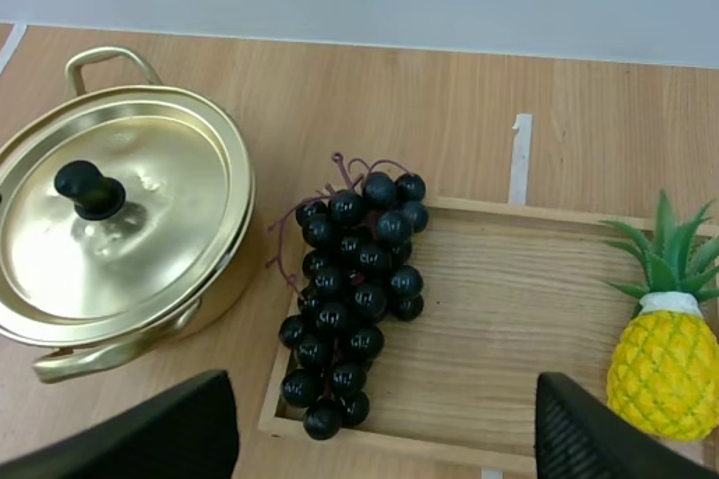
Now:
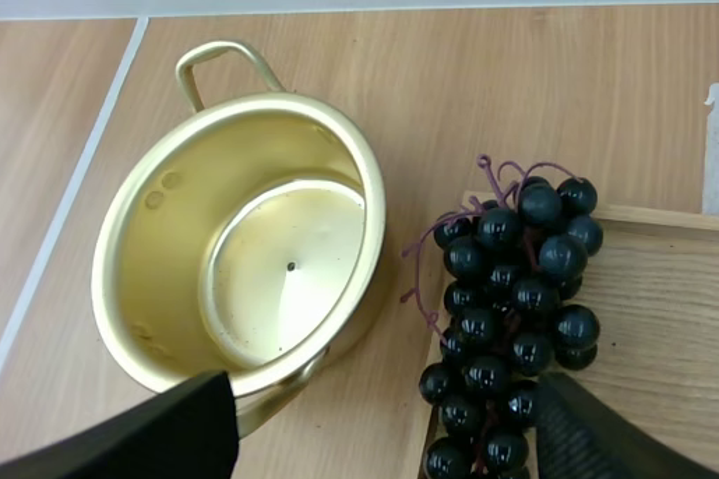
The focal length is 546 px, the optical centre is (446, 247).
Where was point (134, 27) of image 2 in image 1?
[10, 31]
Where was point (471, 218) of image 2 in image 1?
[326, 202]
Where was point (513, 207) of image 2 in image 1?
[359, 192]
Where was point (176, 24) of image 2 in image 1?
[57, 34]
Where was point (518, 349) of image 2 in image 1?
[358, 296]
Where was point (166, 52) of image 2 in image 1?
[47, 56]
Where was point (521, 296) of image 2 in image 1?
[362, 258]
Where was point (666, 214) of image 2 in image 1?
[478, 203]
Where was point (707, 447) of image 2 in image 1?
[504, 374]
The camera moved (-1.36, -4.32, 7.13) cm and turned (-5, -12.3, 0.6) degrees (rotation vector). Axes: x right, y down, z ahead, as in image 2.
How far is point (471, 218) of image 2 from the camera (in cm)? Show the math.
Match in image 1: (326, 202)
Lens distortion: small
Without the rotation = (326, 202) rotated by (5, 12.3, -0.6) degrees = (444, 156)
Parallax in y = 156 - 218 = -62 px
Pixels from centre = 156 - 247 = -91 px
Depth = (focal length · move down - pixels from centre · move ahead) / parallax = (546 · (-4.32) - (-91) · 7.13) / (-62) = (-2358.72 - (-648.83)) / (-62) = -1709.89 / (-62) = 27.6 cm
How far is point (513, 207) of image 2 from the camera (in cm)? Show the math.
Match in image 1: (359, 192)
Lens distortion: small
Without the rotation = (359, 192) rotated by (5, 12.3, -0.6) degrees = (476, 144)
Parallax in y = 144 - 207 = -63 px
Pixels from centre = 144 - 247 = -103 px
Depth = (focal length · move down - pixels from centre · move ahead) / parallax = (546 · (-4.32) - (-103) · 7.13) / (-63) = (-2358.72 - (-734.39)) / (-63) = -1624.33 / (-63) = 25.8 cm
